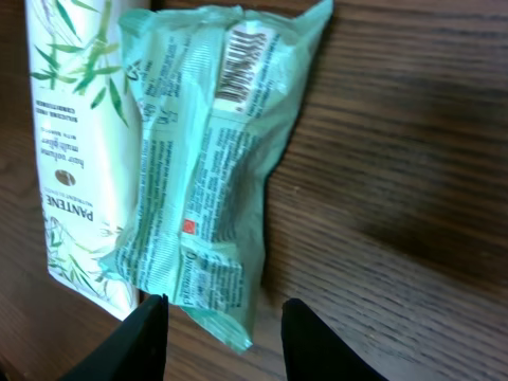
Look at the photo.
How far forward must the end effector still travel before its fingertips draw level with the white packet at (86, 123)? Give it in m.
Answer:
About 0.08 m.
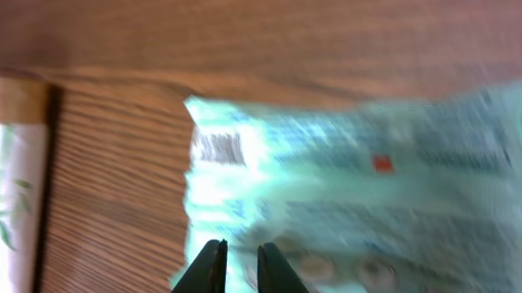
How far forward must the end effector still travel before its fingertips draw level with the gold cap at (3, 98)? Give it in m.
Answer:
About 0.10 m.
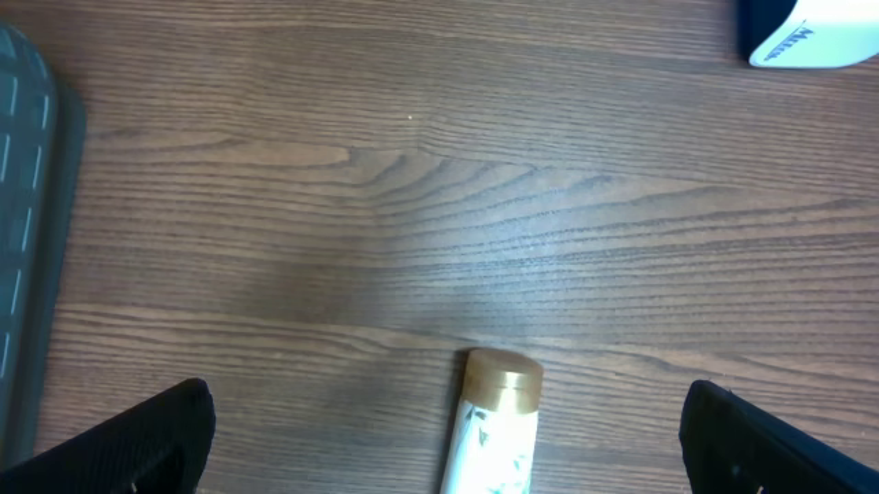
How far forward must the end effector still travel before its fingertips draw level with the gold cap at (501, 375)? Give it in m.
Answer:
About 0.13 m.
